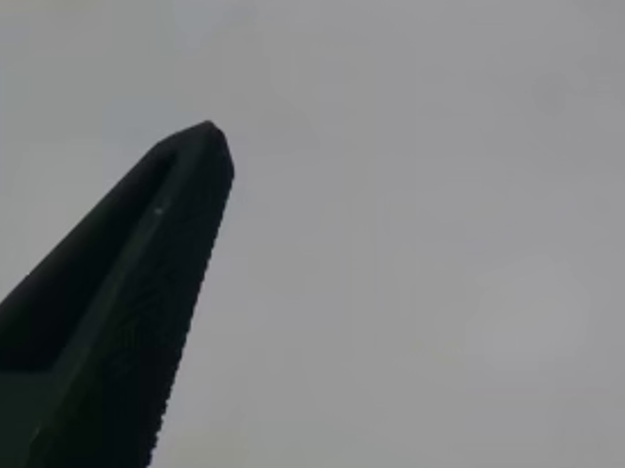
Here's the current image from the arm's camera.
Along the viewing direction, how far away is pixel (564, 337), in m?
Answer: 0.261
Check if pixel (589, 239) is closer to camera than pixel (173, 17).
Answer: yes
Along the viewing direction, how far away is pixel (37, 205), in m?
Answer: 0.319
